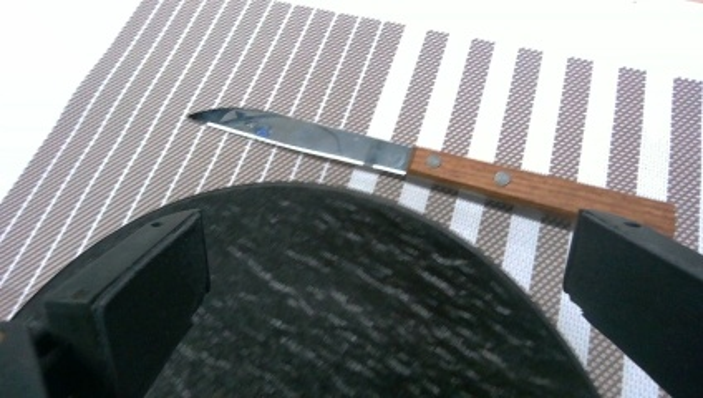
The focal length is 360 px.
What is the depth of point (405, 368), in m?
0.116
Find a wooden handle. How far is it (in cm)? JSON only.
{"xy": [549, 194], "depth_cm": 13.5}
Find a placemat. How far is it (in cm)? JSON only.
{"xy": [455, 93], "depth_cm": 16.7}
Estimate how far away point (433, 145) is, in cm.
15.8
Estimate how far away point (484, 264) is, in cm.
11.5
